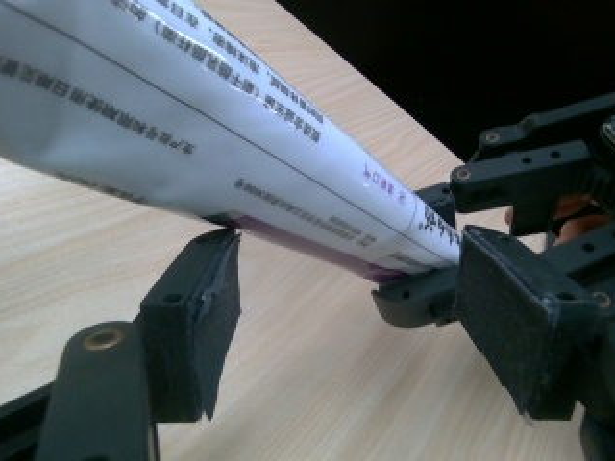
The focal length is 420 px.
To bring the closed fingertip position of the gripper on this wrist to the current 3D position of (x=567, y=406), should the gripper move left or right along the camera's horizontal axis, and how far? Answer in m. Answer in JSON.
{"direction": "right", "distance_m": 0.032}

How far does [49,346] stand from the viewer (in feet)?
0.53

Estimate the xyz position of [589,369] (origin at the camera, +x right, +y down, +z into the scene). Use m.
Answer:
(0.042, 0.021, 0.062)

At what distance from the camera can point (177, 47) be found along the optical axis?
0.219 ft

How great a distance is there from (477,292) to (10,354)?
16.4 centimetres

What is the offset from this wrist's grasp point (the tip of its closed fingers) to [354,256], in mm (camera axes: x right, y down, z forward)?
(4, 1, 17)

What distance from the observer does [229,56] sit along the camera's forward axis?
0.241ft

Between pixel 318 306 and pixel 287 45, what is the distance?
0.32 meters

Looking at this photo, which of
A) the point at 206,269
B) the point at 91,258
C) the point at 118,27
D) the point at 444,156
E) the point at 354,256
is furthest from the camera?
the point at 444,156

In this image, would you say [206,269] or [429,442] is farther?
[429,442]

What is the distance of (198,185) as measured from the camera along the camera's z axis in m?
0.08

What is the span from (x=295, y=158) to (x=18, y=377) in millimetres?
138

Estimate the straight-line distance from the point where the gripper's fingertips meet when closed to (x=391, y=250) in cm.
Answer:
2.4

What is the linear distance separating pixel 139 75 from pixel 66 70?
1.0 cm

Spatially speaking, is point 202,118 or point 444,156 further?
point 444,156

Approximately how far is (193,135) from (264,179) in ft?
0.06

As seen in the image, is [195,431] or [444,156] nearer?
[195,431]

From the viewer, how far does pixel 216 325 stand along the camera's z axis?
0.268 feet

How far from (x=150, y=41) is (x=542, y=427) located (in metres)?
0.29

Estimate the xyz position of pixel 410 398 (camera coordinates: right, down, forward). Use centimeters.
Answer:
(5.4, 8.9, 22.0)

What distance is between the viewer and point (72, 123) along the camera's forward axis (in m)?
0.07

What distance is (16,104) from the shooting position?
0.06 meters

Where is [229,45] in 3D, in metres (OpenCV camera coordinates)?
(-0.014, -0.033, 0.074)

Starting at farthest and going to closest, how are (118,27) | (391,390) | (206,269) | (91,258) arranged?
(391,390)
(91,258)
(206,269)
(118,27)

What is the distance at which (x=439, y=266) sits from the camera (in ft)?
0.47

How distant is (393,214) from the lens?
0.12 meters

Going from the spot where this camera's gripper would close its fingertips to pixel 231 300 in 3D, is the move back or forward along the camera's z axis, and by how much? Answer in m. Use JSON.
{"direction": "back", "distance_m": 0.022}
